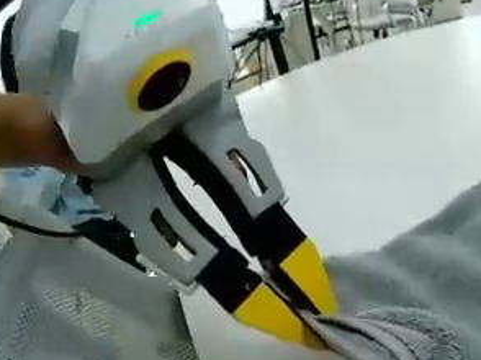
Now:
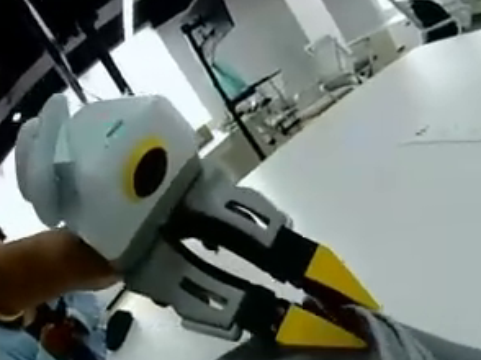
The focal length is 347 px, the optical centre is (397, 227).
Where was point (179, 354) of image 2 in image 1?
[305, 164]
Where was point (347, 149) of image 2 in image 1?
[471, 64]
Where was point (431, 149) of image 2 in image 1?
out of view
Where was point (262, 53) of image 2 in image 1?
out of view
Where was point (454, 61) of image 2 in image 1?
out of view
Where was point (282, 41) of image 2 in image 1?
out of view
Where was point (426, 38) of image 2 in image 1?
out of view
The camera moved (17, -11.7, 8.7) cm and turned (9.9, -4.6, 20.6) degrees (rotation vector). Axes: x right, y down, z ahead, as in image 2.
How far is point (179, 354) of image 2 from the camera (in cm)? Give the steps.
Same point in image 1: (305, 164)
Lens distortion: too large to triangulate
Depth by eye ≈ 32.7 cm
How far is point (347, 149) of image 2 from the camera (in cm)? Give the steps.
Same point in image 1: (471, 64)
Lens distortion: too large to triangulate
Depth by eye ≈ 54.4 cm
